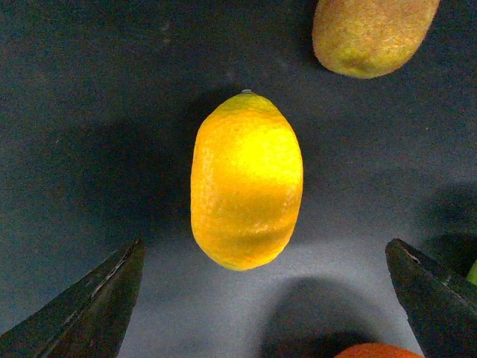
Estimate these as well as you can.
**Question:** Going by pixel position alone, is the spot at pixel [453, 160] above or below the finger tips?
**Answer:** In the picture, the spot at pixel [453, 160] is above the finger tips.

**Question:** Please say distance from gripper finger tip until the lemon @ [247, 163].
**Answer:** Around 0.034 m to the lemon @ [247, 163].

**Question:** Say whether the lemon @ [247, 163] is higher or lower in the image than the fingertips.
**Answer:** The lemon @ [247, 163] is higher in the image.

